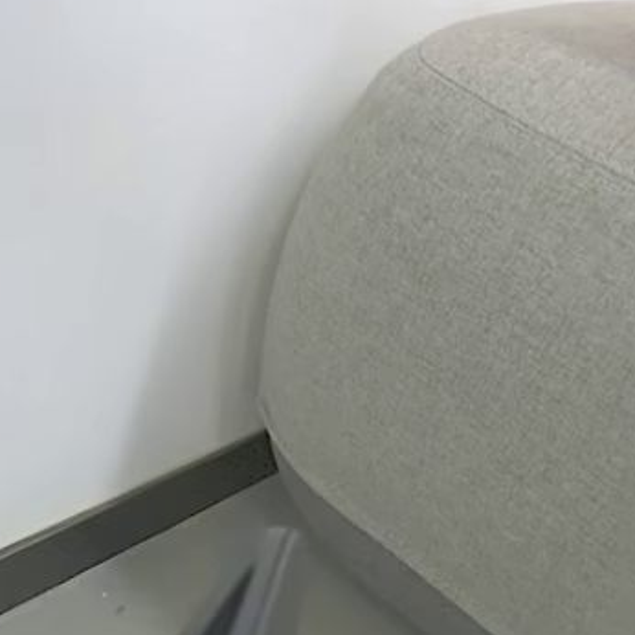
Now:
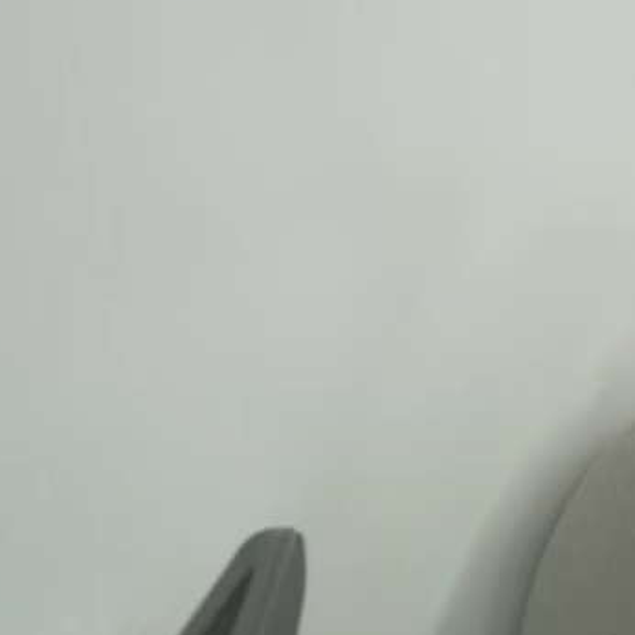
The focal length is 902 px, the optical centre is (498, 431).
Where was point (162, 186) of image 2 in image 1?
out of view
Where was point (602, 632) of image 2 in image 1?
[356, 347]
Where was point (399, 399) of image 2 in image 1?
[21, 1]
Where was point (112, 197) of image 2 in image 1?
out of view
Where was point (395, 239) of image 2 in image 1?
out of view
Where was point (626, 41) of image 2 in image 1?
out of view
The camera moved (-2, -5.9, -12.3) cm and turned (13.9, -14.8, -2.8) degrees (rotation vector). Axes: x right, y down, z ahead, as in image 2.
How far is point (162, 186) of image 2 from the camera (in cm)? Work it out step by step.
In image 1: out of view, so can't triangulate
Estimated depth ≈ 36.4 cm
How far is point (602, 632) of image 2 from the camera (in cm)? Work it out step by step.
In image 1: (356, 347)
Lens distortion: small
Corrected for the turn = (356, 347) rotated by (-13.9, 14.8, 2.8) degrees = (590, 567)
Shift in y = 567 - 632 = -65 px
Pixels from centre = 567 - 431 = 136 px
Depth = (focal length × move down - pixels from centre × move ahead) / shift = (902 × (-5.9) - 136 × (-12.3)) / (-65) = (-5321.8 - (-1672.8)) / (-65) = -3649 / (-65) = 56.1 cm
